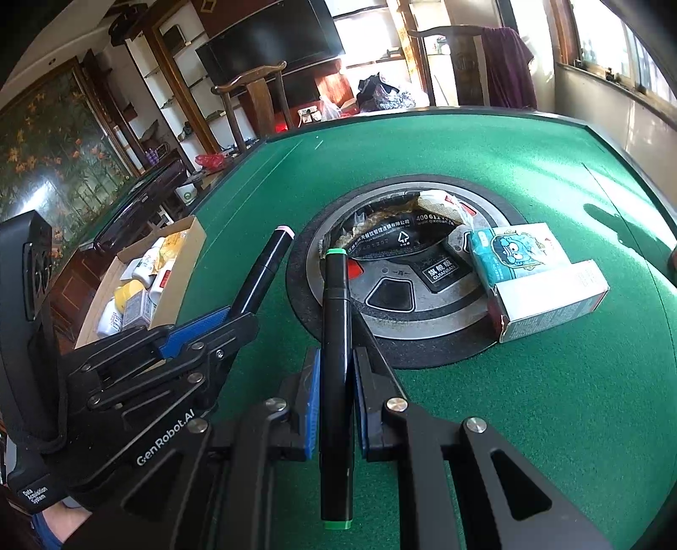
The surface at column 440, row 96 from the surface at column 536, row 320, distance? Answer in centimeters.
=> 211.6
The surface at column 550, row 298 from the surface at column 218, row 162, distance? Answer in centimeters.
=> 283.6
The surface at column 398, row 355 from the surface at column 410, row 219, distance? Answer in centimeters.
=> 10.1
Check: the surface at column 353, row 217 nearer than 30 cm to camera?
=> Yep
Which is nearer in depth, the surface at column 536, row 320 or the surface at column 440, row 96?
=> surface at column 536, row 320
